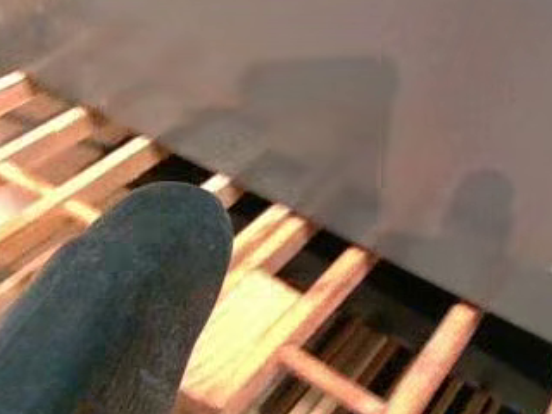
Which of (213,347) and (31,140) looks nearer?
(213,347)

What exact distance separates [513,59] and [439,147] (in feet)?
0.14

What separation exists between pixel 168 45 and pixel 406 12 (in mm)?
116

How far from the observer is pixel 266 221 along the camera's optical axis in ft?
0.95

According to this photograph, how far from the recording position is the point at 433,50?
19.4 cm

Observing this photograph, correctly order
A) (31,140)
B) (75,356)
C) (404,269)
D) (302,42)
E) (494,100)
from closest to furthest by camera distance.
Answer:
1. (75,356)
2. (494,100)
3. (302,42)
4. (404,269)
5. (31,140)

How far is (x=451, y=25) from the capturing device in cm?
18.5

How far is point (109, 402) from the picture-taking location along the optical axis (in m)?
0.07

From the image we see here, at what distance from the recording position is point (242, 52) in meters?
0.25

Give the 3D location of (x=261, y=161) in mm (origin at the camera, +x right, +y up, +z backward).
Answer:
(-6, 18, -286)

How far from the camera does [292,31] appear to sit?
0.23m

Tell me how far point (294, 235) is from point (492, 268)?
8.4cm

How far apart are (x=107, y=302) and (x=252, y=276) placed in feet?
0.65

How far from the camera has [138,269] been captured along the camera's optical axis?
7.6 centimetres

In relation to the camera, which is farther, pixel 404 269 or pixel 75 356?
pixel 404 269

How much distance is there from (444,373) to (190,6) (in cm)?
15.7

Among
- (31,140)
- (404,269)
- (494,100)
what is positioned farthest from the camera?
(31,140)

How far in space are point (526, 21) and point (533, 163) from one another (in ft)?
0.14

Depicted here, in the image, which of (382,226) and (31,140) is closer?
(382,226)

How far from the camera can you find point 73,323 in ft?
0.22

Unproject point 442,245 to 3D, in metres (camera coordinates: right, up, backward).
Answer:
(0.058, -0.014, -0.244)

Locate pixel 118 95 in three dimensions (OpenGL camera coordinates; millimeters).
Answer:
(-70, 50, -331)

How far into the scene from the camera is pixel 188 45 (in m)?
0.27
